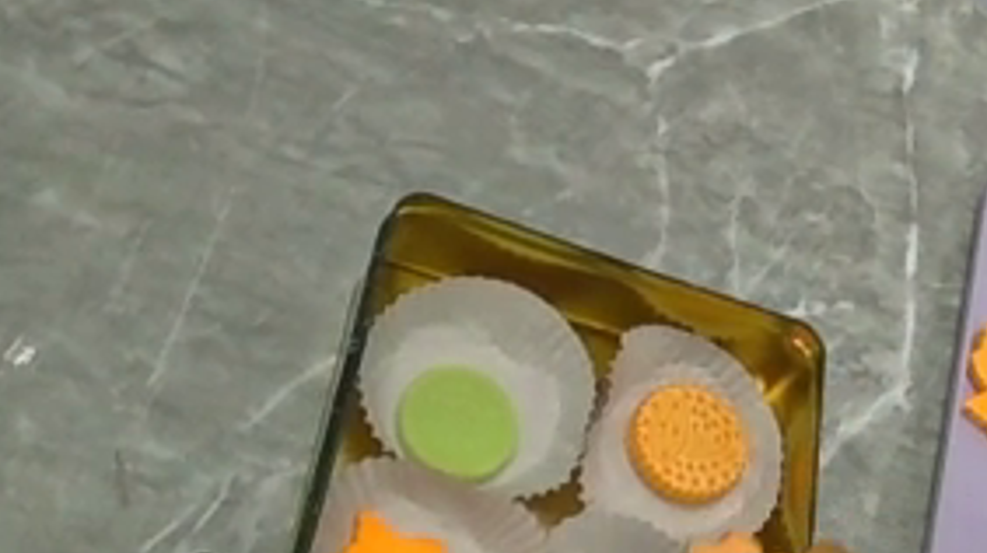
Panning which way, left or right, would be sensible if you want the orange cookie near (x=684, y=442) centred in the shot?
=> right
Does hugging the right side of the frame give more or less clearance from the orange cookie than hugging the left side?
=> less
